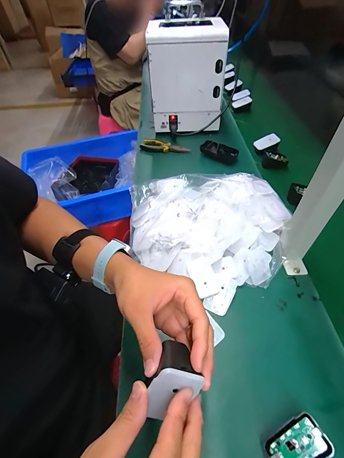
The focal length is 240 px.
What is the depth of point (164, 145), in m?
0.746
